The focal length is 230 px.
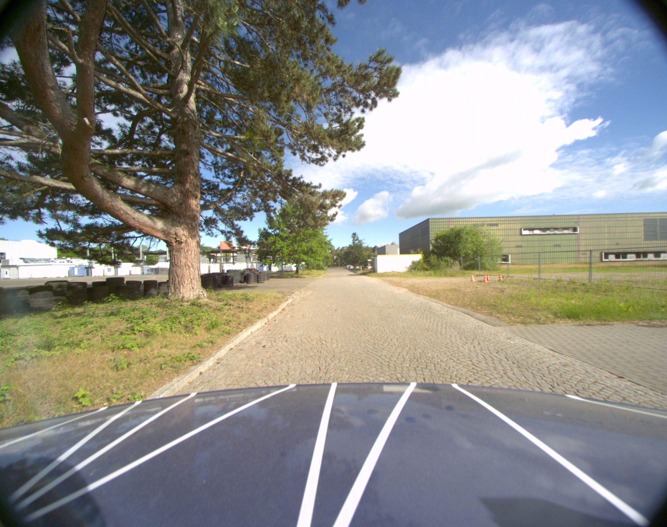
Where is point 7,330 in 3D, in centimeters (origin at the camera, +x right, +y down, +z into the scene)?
(-804, 158, 576)

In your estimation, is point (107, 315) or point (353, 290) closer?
point (107, 315)

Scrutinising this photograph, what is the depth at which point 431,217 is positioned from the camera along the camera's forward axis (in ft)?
152

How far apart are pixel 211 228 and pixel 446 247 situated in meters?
29.3

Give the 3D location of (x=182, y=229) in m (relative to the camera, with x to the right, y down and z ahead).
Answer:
(-4.94, -1.18, 7.57)

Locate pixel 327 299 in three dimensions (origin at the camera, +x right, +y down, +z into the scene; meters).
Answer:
(-0.37, 1.64, 11.60)

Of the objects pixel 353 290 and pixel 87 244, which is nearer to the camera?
pixel 87 244

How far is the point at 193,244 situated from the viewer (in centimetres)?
788

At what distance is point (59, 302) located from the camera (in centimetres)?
920

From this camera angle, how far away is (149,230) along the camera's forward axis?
6833 mm

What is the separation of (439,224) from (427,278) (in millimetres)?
27672

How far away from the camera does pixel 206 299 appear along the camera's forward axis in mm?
8249

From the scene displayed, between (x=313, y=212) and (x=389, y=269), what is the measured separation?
23506 millimetres

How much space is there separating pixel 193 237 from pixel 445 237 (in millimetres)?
33337

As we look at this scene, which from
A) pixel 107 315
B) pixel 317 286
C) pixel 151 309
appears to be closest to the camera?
pixel 107 315

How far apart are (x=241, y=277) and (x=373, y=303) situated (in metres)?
15.9

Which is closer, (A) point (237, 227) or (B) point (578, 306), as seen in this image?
(B) point (578, 306)

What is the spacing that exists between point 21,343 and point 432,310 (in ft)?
33.0

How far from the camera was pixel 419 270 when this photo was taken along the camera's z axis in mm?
31298

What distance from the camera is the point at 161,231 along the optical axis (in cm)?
718

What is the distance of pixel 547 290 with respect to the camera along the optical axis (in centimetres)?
1204

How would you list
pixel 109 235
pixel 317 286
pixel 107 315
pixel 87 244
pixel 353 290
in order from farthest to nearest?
pixel 317 286
pixel 353 290
pixel 87 244
pixel 109 235
pixel 107 315

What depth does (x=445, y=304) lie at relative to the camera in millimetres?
9051
